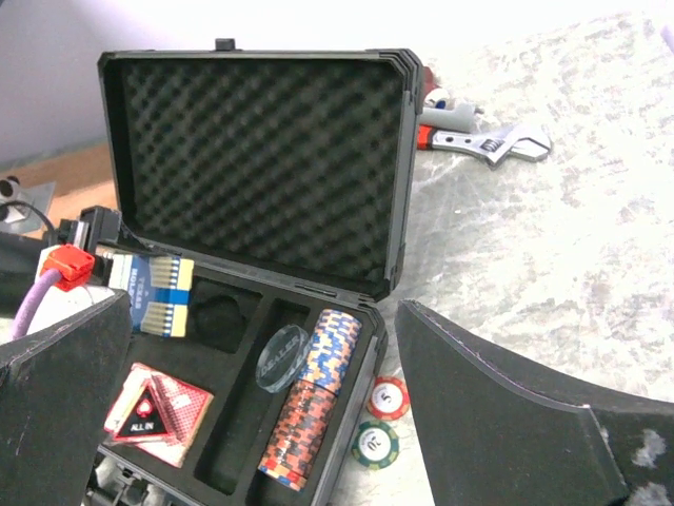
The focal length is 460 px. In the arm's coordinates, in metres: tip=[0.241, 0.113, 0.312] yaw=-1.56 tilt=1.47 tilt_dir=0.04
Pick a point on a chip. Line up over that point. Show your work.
Chip: pixel (376, 443)
Where the gripper would land: (389, 463)
Error right in the picture: about -0.009 m
Error up in the picture: about 0.017 m
Picture right, in the arm's axes = (cos(yaw), sin(yaw)) = (cos(-1.56), sin(-1.56)) = (0.011, -1.000)
Picture up, in the arm's axes = (-sin(yaw), cos(yaw)) = (1.000, 0.011)
Move = error right * picture right + error up * picture up = -0.009 * (0.011, -1.000) + 0.017 * (1.000, 0.011) = (0.017, 0.009) m
Target = tip + move = (0.241, 0.113) + (0.017, 0.009) = (0.258, 0.122) m
Length of the move = sqrt(0.017^2 + 0.009^2) = 0.019 m
Lined up before moving (within 0.02 m)? 0.019 < 0.02, so yes
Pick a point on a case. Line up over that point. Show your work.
Case: pixel (261, 139)
Where the gripper would land: (389, 463)
Error right in the picture: about -0.064 m
Error up in the picture: about 0.265 m
Picture right, in the arm's axes = (cos(yaw), sin(yaw)) = (cos(-1.56), sin(-1.56)) = (0.011, -1.000)
Picture up, in the arm's axes = (-sin(yaw), cos(yaw)) = (1.000, 0.011)
Move = error right * picture right + error up * picture up = -0.064 * (0.011, -1.000) + 0.265 * (1.000, 0.011) = (0.264, 0.067) m
Target = tip + move = (0.241, 0.113) + (0.264, 0.067) = (0.505, 0.180) m
Length of the move = sqrt(0.264^2 + 0.067^2) = 0.272 m
Lined up before moving (within 0.02 m)? 0.272 >= 0.02, so no
